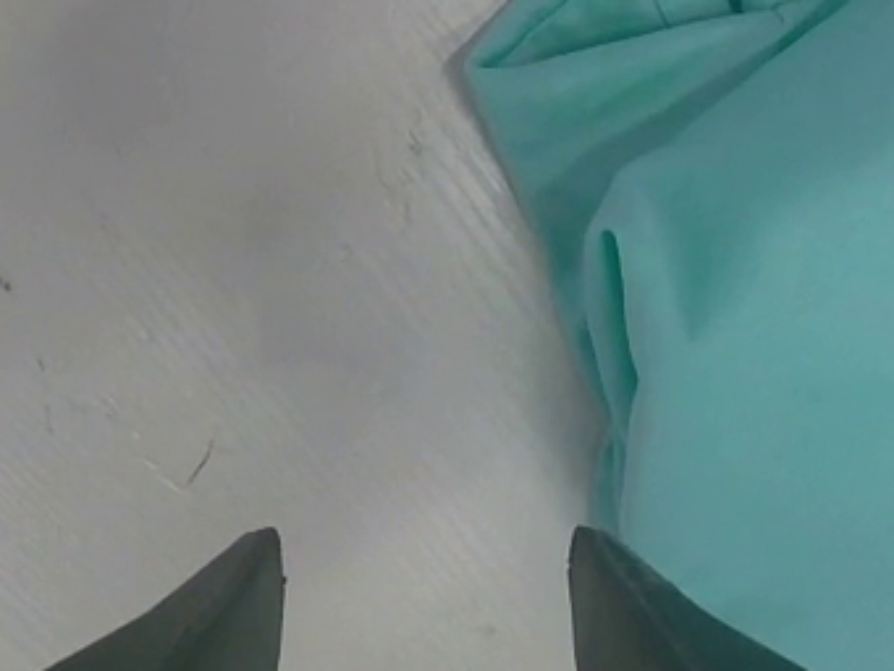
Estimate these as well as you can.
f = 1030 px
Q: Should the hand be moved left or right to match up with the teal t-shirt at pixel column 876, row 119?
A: Confirmed: right.
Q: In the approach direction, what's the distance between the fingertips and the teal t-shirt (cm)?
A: About 9.4 centimetres.
